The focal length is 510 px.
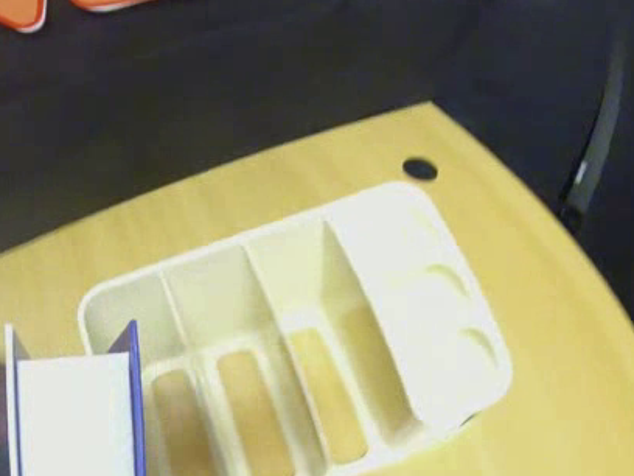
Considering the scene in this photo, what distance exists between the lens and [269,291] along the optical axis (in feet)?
1.734

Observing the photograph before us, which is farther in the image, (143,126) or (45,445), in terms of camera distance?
(143,126)

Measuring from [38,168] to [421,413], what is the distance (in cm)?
50.8

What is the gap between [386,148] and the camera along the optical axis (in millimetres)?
804

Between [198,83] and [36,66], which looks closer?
[36,66]

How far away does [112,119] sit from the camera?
1.710 ft

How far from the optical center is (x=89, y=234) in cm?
68.9

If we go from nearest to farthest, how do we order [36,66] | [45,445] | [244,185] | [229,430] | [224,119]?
[45,445]
[36,66]
[229,430]
[224,119]
[244,185]

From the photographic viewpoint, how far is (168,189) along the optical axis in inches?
29.22

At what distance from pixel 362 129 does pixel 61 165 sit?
496 mm

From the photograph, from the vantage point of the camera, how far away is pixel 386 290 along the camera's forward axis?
44.5 centimetres

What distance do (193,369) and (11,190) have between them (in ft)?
1.100

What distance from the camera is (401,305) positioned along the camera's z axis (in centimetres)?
43.9

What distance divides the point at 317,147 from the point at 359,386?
0.433 meters

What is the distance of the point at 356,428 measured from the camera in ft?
1.681

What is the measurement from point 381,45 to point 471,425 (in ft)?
1.674

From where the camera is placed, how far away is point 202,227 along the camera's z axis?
69.1cm

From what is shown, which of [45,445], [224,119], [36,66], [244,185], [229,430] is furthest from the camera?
[244,185]

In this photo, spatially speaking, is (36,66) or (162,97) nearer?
(36,66)

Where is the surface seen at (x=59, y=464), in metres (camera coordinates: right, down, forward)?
(-0.054, 0.058, 0.089)

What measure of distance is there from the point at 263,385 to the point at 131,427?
0.457 meters

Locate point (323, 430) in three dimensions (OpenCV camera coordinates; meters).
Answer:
(0.021, 0.225, 0.509)

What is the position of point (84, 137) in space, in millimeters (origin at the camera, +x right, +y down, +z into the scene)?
(-254, -138, 522)
